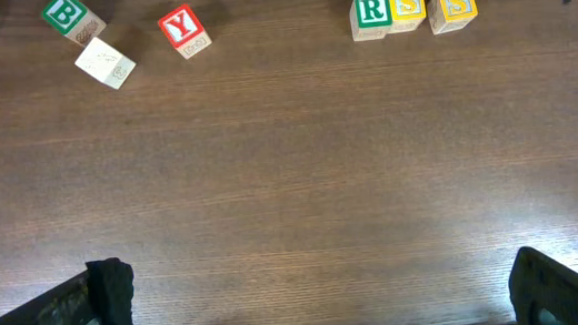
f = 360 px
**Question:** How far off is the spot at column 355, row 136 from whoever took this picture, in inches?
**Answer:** Roughly 13.1 inches.

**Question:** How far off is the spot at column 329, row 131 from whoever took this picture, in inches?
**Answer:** Roughly 13.1 inches.

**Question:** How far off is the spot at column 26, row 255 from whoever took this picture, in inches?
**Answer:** Roughly 13.4 inches.

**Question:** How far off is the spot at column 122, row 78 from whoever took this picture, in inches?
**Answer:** Roughly 13.2 inches.

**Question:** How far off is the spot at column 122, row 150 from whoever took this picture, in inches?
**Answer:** Roughly 13.4 inches.

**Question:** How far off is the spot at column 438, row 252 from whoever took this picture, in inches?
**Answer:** Roughly 12.8 inches.

